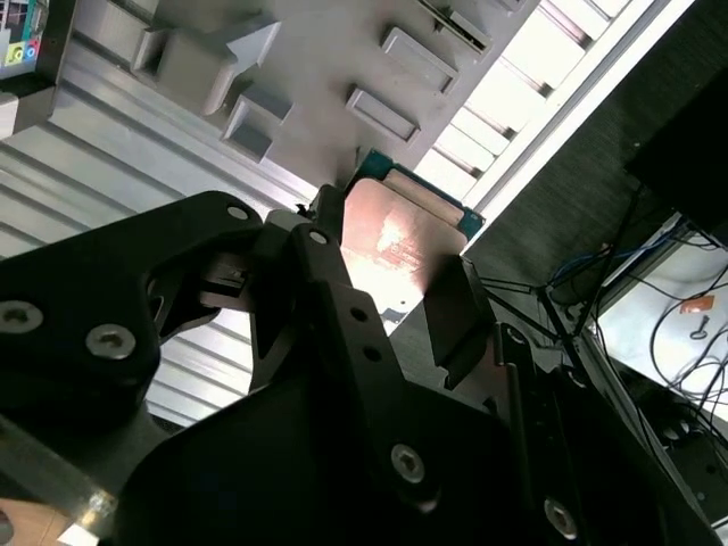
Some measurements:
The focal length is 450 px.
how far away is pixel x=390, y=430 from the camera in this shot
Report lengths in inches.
2.6 inches

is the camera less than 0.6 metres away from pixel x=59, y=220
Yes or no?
yes

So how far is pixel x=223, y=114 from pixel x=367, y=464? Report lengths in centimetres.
34.1 centimetres

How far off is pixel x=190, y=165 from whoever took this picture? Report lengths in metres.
0.378 metres

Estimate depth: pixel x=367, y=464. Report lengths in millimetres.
61 millimetres

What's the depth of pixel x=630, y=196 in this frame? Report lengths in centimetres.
127.8 centimetres

